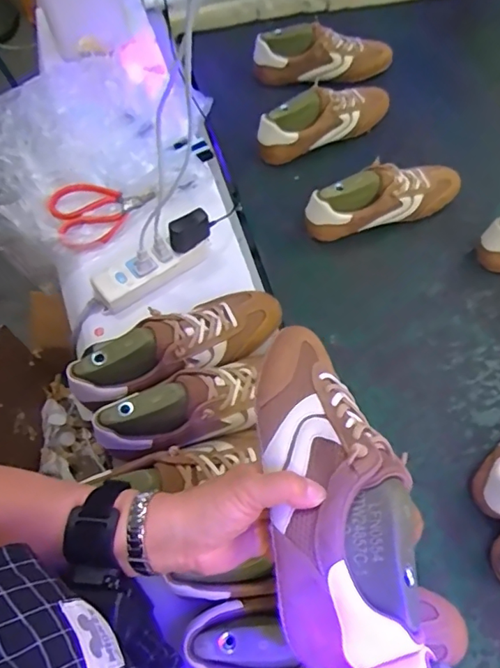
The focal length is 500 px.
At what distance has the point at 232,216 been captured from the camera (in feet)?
2.46

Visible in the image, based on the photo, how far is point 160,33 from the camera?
3.403ft

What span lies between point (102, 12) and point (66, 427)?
97.7 cm

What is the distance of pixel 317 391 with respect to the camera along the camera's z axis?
1.316 ft

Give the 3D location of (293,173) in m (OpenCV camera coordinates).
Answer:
(0.078, -0.278, 0.883)

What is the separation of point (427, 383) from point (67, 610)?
0.55m

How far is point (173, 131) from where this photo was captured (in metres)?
0.80

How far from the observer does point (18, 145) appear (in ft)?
2.47

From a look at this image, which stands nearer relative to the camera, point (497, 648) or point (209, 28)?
point (497, 648)

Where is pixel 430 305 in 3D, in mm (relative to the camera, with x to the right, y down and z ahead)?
(275, -43, 755)

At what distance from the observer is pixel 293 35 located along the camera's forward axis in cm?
91.9

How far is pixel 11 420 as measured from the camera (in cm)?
121.4

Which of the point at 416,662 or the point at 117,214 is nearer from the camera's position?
the point at 416,662

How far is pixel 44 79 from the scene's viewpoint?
76.8 centimetres

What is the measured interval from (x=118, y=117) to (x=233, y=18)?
437 mm

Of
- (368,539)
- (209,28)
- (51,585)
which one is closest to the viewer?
(51,585)

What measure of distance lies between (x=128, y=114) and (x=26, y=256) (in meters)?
0.27

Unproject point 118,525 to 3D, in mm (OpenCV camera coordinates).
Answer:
(-89, 131, 346)

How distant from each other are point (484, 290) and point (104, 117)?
2.102 ft

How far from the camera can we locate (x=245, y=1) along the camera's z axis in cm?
103.6

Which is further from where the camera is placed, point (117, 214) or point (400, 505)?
point (117, 214)

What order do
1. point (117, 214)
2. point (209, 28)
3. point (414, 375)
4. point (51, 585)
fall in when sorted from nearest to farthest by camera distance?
1. point (51, 585)
2. point (414, 375)
3. point (117, 214)
4. point (209, 28)

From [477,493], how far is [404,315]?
0.906 ft
